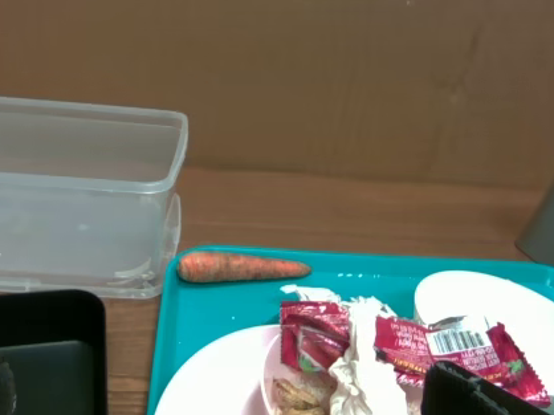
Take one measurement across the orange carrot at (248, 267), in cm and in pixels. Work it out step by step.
Actual span ≈ 12.3 cm
Opposite edges: (178, 267), (309, 267)
Span in pixels = 309 − 178 = 131 px
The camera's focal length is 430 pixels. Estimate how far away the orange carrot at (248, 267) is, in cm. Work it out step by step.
Distance from the camera = focal length × actual span ÷ span in pixels = 430 × 12.3 ÷ 131 = 40.4 cm
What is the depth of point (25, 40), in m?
0.531
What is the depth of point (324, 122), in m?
0.589
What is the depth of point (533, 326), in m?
0.323
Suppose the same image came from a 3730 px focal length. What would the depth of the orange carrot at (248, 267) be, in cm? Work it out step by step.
Distance from the camera = focal length × actual span ÷ span in pixels = 3730 × 12.3 ÷ 131 = 350.2 cm
